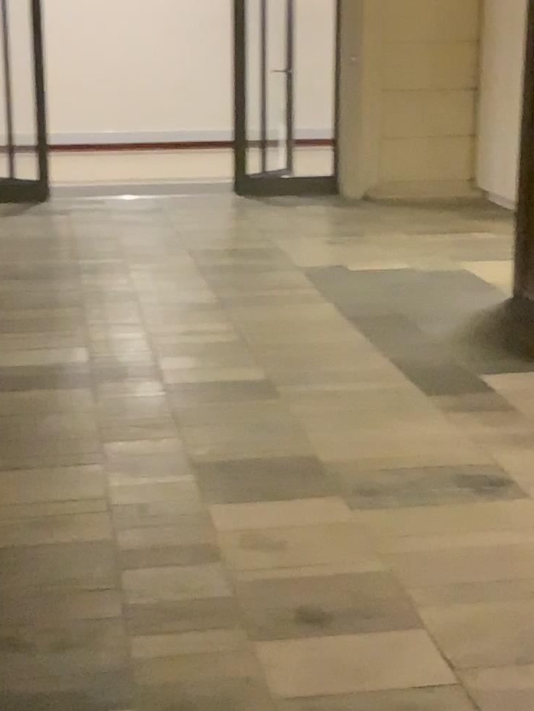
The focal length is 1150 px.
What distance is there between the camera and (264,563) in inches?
131

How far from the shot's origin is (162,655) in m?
2.86

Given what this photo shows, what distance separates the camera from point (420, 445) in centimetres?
424

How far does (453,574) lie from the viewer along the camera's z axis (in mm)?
3286

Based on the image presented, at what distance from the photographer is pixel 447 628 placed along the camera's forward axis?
3.01 meters

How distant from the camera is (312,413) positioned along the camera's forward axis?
179 inches

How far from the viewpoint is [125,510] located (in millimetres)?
3654

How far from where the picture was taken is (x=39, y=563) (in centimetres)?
329

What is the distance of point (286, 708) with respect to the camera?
2.65 meters
